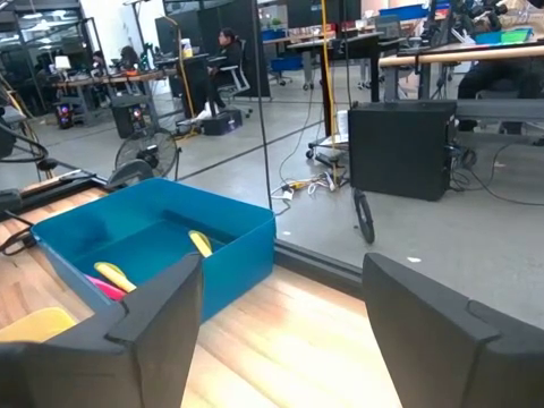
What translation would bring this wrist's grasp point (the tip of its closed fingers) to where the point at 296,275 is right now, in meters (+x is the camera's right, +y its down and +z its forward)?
(0.021, 0.058, 0.286)

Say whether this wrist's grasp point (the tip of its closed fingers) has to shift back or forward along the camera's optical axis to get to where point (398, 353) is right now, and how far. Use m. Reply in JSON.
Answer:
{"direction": "back", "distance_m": 0.022}

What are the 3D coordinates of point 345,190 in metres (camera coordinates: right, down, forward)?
(0.525, -0.094, 2.709)

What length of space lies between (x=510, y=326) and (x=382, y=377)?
23.6 centimetres

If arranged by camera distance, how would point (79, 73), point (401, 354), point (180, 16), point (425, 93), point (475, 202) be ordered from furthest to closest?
point (79, 73) → point (180, 16) → point (425, 93) → point (475, 202) → point (401, 354)

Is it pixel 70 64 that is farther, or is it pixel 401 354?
pixel 70 64

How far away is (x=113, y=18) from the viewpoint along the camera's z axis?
4.988 m

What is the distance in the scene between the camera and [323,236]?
7.146 ft

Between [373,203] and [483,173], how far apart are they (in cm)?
87.5

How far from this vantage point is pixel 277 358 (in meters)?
0.299

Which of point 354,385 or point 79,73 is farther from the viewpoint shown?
point 79,73

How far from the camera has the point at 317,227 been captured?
2.282 meters

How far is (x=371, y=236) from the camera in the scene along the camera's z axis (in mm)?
2052

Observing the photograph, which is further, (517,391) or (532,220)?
(532,220)

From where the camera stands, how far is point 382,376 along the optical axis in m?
0.274

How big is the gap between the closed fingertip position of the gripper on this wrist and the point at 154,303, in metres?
0.047

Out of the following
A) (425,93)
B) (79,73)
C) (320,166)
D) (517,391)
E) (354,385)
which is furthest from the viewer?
(79,73)

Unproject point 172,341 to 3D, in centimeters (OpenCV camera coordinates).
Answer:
(-2.0, 2.8, 7.3)

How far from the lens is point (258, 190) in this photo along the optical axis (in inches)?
116.07

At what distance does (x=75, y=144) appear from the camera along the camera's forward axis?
5151 millimetres

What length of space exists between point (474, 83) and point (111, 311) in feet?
8.934

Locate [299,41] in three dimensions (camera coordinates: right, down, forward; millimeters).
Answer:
(228, -1366, 3112)

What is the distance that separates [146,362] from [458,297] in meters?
0.063

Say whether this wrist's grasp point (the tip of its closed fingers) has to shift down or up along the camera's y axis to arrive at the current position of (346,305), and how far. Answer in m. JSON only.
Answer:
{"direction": "down", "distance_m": 0.075}

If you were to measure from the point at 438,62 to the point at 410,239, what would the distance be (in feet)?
3.472

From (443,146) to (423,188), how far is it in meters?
0.302

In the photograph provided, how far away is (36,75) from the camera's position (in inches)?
203.53
